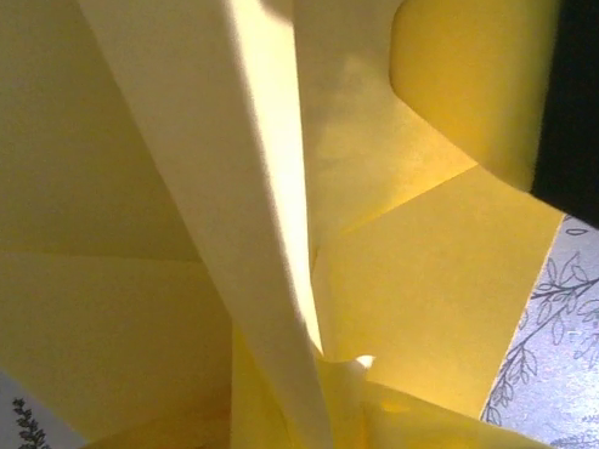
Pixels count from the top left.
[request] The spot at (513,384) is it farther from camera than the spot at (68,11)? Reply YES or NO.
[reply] YES
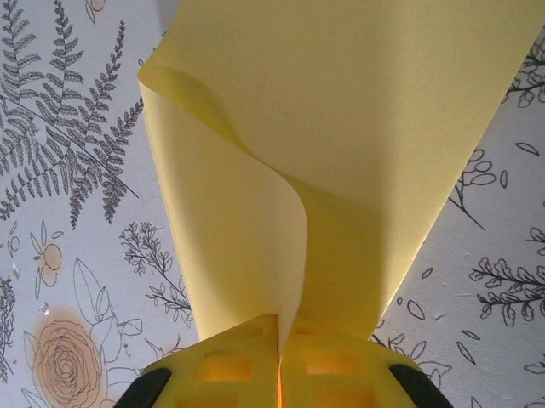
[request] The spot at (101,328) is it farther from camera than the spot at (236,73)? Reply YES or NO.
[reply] YES
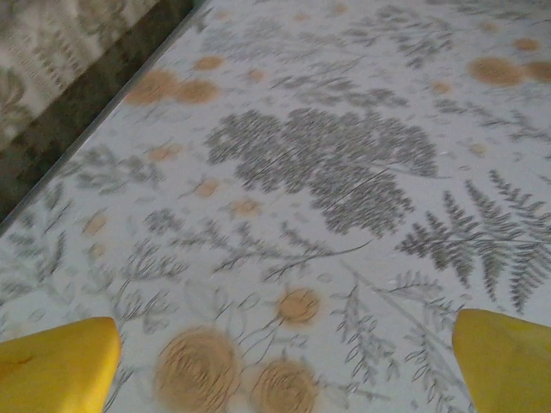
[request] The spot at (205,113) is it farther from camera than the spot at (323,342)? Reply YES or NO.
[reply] YES
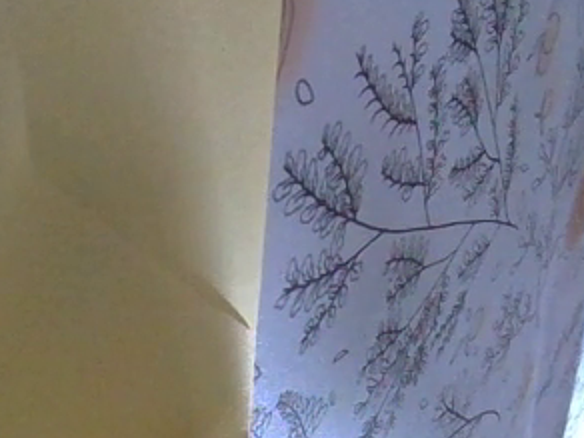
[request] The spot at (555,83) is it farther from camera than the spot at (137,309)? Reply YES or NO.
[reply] YES
